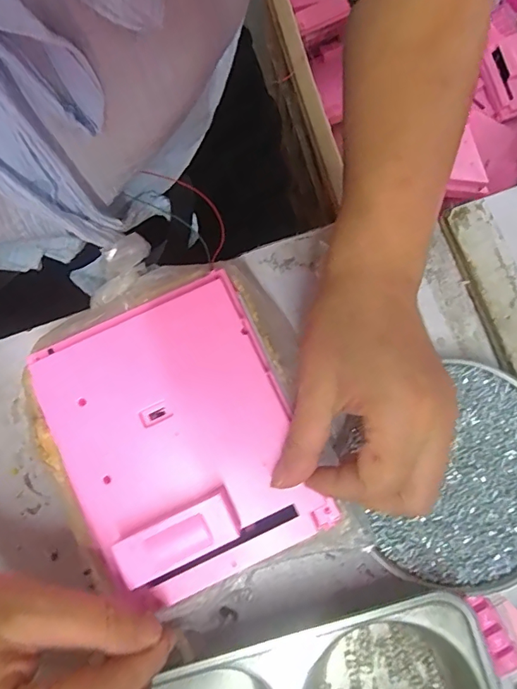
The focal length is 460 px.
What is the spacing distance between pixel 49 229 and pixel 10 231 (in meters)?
0.023

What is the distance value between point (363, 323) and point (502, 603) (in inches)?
8.35

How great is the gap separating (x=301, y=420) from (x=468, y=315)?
0.534ft

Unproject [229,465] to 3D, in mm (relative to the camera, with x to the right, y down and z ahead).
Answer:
(-16, 65, 249)

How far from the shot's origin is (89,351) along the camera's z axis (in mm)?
260

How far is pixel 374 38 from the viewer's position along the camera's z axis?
260 millimetres

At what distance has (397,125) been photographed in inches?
9.83

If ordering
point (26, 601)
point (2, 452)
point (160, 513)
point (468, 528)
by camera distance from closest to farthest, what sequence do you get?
point (26, 601) → point (160, 513) → point (468, 528) → point (2, 452)

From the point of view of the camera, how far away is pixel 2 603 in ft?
0.634

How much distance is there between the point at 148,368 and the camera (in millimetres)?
258

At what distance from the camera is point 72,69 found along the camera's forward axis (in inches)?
8.31

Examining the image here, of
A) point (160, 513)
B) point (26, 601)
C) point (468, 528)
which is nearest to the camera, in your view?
point (26, 601)

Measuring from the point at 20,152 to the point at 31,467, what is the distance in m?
0.200

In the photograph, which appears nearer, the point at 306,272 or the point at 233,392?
the point at 233,392

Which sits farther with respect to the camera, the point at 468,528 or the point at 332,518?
the point at 468,528

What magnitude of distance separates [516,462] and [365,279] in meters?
0.167

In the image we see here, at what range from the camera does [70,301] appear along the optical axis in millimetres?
393

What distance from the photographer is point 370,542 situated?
0.271m

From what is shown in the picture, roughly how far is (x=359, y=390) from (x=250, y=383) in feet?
0.230

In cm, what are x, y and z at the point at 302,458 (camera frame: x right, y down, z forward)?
(2.2, 5.7, 23.0)

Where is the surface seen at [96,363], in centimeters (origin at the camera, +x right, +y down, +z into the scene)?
(-9.1, 1.0, 25.9)

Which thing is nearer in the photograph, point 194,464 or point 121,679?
point 121,679

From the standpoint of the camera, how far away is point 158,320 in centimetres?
26.4
